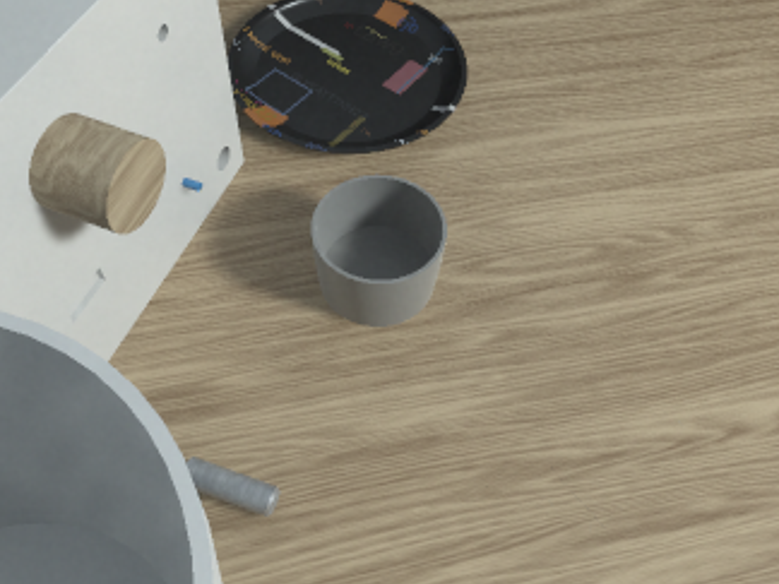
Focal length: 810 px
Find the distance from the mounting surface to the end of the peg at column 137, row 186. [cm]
3.1 centimetres
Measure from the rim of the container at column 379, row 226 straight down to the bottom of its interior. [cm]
3.7 centimetres
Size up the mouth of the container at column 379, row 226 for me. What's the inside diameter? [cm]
6.0 centimetres
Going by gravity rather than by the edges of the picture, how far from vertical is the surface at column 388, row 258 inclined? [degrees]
90 degrees
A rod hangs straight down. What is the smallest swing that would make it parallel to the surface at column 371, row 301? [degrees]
3 degrees
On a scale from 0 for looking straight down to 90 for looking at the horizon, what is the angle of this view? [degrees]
32 degrees
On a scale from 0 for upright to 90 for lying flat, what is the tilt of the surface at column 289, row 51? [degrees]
90 degrees
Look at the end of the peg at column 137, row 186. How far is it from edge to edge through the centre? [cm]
3.6 centimetres
